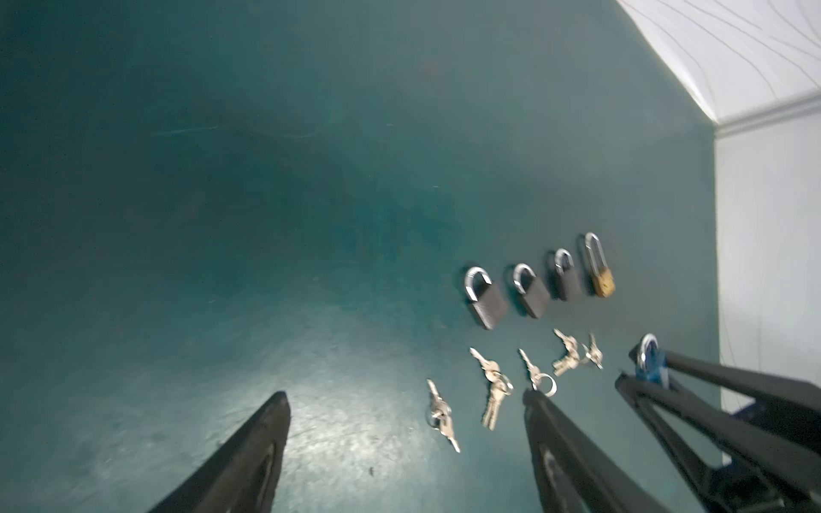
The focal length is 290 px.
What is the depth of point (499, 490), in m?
0.26
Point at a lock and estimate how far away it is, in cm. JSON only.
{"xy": [600, 271], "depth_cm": 35.9}
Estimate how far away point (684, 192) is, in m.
0.52
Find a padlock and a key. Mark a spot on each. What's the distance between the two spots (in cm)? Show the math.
Padlock: at (488, 305), depth ≈ 25.7 cm
Key: at (440, 408), depth ≈ 23.6 cm
Difference across the image ≈ 8.8 cm
Depth difference = 25.7 - 23.6 = 2.1 cm
Total distance = √(difference across the image² + depth difference²) = √(8.8² + 2.1²) = 9.0 cm
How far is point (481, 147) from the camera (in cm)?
28.1
